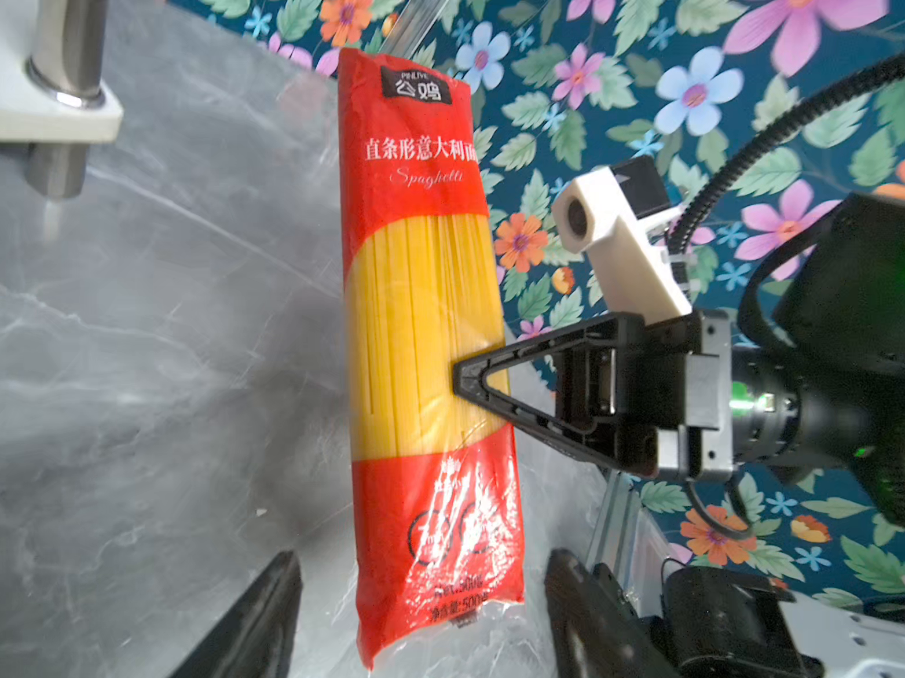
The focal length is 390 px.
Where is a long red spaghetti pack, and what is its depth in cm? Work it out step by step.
Location: (423, 336)
Endpoints: (420, 65), (442, 622)
Size in pixels = sqrt((442 - 420)**2 + (622 - 65)**2) = 557 px
Actual size ~ 25.6 cm
Depth = focal length * actual size / size in pixels = 390 * 25.6 / 557 = 17.9 cm
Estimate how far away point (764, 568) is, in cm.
54.3
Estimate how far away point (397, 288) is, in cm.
18.1
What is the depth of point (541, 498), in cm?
43.3
